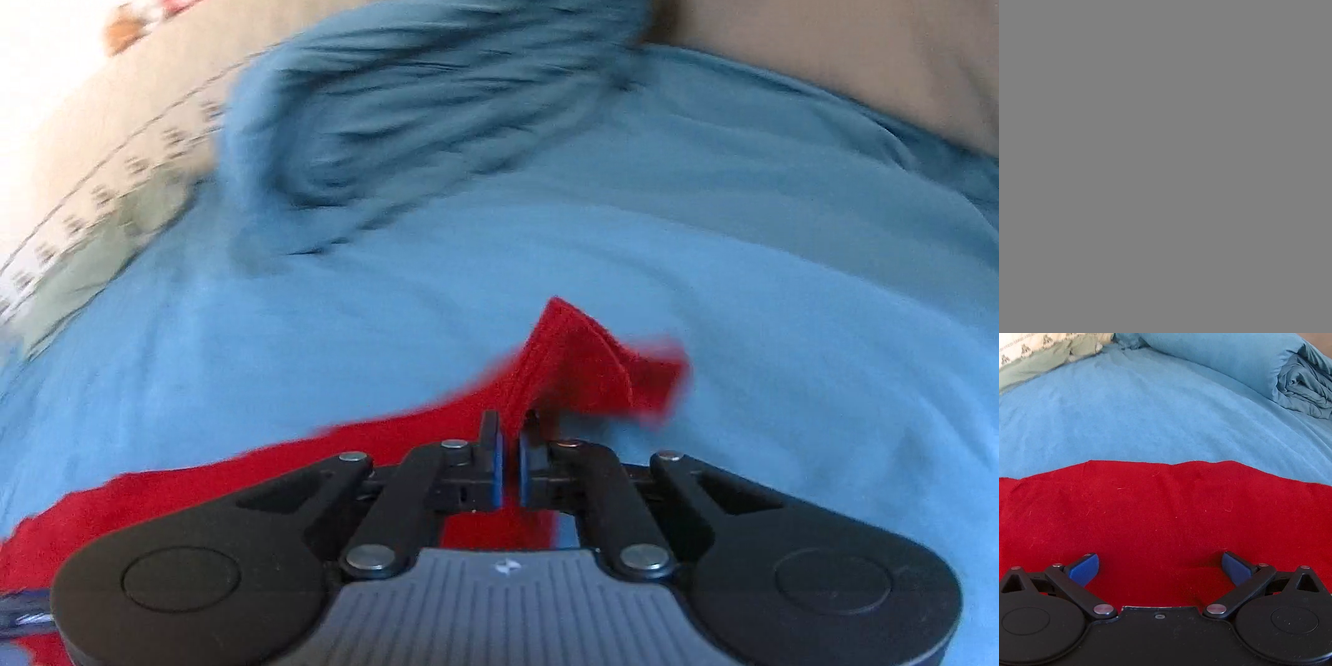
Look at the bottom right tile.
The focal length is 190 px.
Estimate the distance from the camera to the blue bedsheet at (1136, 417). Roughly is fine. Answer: ~262 millimetres
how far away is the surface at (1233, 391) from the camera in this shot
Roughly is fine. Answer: ~328 millimetres
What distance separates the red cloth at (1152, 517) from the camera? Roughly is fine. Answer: ~149 millimetres
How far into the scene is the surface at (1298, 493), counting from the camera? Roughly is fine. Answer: ~165 millimetres
